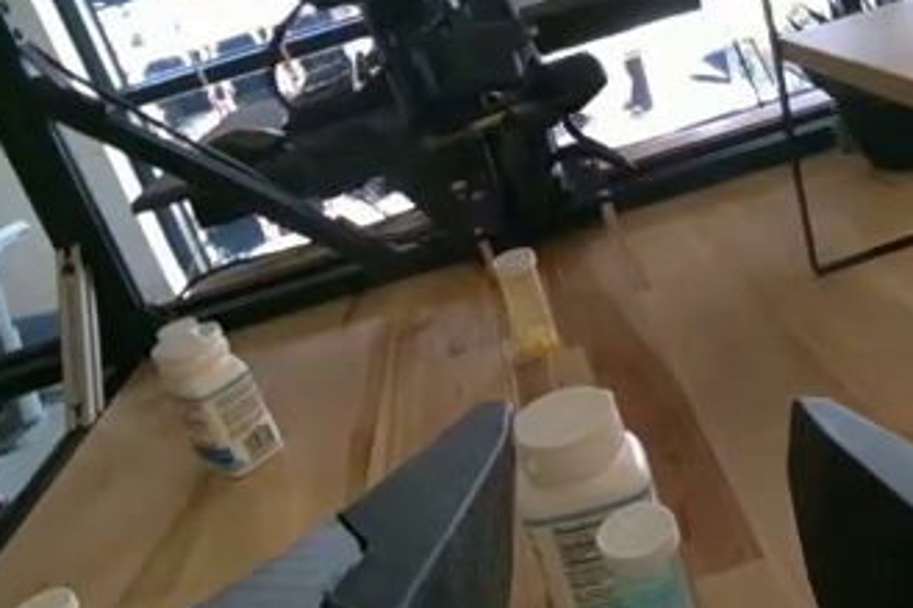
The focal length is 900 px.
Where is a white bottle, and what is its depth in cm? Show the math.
Location: (209, 381)
Edges: (178, 322), (251, 469)
Apparent size = √((251 − 178)² + (469 − 322)²) = 164 px
Real size ≈ 9.4 cm
Depth = focal length × real size / apparent size = 900 × 9.4 / 164 = 51.6 cm
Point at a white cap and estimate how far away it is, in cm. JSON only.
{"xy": [573, 423], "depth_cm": 31.9}
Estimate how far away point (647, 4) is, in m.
1.087
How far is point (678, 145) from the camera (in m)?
0.831
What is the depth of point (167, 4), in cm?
321.1
